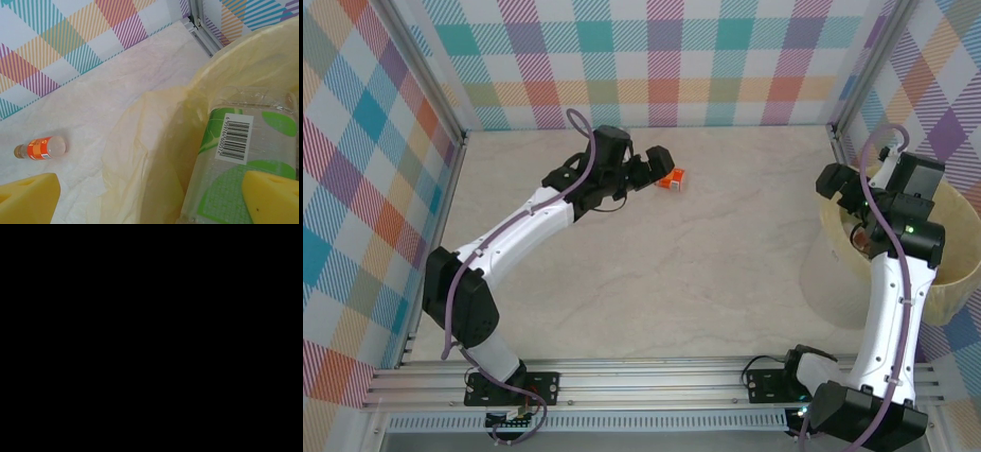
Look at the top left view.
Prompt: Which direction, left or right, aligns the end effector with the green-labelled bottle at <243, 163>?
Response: right

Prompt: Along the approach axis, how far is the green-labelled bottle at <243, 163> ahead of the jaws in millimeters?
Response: 12 mm

